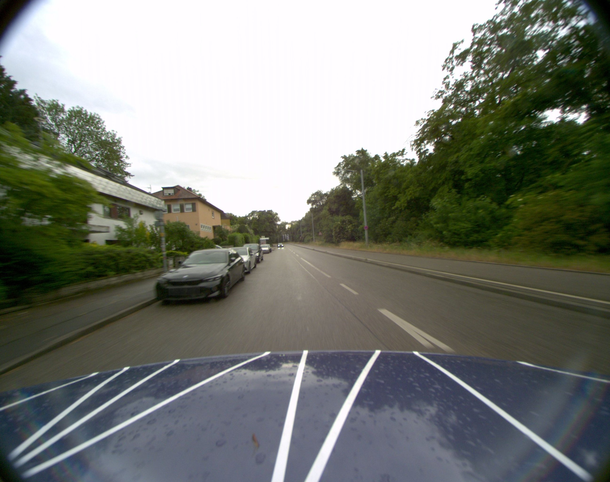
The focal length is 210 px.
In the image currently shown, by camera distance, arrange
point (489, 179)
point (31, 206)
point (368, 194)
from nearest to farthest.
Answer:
point (31, 206)
point (489, 179)
point (368, 194)

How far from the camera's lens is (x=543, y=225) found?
30.4 ft

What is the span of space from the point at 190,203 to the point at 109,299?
28.1 metres

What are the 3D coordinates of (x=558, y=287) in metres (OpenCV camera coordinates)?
(6.50, 1.14, 5.52)

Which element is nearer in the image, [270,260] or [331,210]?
[270,260]

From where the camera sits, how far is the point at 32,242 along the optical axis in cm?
627

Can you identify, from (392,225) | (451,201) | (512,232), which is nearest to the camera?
(512,232)

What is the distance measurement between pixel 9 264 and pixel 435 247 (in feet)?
62.8

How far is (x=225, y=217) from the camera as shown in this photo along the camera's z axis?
62.9 metres

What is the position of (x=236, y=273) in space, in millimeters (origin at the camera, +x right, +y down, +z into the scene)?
(-2488, 1071, 7628)

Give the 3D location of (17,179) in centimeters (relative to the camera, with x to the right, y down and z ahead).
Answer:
(-735, -162, 546)

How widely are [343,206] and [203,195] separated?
34126 millimetres

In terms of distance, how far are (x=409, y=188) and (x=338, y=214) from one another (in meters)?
28.1

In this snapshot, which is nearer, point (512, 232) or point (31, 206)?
point (31, 206)

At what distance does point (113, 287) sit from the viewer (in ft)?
27.8

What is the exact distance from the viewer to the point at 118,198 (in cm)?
1580

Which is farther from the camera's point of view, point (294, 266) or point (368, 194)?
point (368, 194)

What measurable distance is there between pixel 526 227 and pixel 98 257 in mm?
17246

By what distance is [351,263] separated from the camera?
47.6ft

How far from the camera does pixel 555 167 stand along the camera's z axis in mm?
12318

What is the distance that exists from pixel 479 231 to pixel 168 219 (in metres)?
35.5

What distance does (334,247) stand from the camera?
34202mm

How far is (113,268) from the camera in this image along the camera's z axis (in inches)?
331
